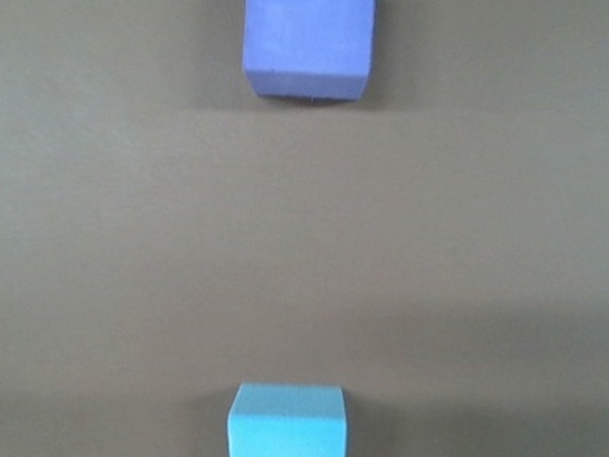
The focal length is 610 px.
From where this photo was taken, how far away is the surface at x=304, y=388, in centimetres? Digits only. 35.1
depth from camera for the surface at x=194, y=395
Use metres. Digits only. 0.354
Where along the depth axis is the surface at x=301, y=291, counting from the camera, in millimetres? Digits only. 352
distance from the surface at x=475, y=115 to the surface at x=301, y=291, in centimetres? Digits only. 13.9
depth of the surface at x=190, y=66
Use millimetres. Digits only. 349
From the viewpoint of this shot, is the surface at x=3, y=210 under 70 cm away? yes
